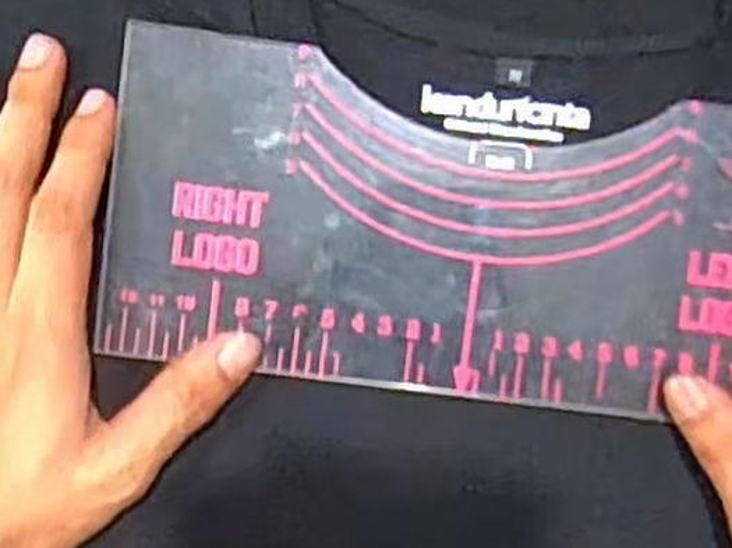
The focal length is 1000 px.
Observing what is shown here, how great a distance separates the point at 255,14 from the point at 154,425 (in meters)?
0.145

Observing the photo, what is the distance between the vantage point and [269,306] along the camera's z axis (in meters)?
0.353

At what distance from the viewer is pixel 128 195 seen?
35.3 centimetres

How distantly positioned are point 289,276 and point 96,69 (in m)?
0.096

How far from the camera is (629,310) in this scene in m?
0.352

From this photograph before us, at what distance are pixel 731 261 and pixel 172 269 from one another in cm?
19.8

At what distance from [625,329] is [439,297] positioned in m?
0.068

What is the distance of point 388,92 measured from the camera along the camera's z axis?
35.6cm

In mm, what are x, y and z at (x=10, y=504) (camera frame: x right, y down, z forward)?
(-111, 72, 317)

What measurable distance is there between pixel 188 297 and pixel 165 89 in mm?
72

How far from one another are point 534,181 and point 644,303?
0.194ft

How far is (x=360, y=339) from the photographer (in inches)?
13.90

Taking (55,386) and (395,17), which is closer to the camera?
(55,386)

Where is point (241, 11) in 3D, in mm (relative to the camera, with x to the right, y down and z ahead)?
(-42, -90, 353)

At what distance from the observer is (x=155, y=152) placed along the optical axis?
0.351 meters

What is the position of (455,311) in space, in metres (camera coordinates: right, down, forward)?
(0.032, 0.013, 0.352)

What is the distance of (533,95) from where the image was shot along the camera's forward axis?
0.357m

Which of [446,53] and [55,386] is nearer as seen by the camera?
[55,386]

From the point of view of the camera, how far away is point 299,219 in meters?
0.352

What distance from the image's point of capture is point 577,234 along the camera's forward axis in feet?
1.156
